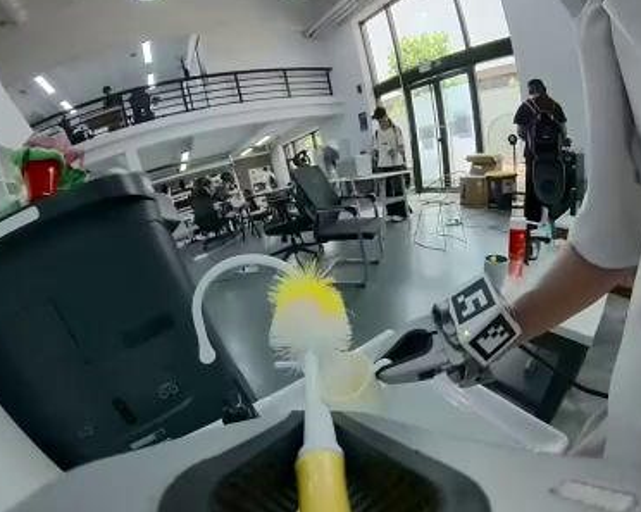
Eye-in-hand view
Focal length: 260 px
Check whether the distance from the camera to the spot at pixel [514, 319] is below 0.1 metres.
No.
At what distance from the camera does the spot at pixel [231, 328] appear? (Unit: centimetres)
188.6 centimetres.
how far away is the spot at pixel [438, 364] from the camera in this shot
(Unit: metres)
0.306 metres.
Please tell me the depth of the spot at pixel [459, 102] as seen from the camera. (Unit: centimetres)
431.5 centimetres.
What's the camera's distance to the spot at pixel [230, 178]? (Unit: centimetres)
544.1 centimetres.
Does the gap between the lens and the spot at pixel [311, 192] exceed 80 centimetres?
Yes.
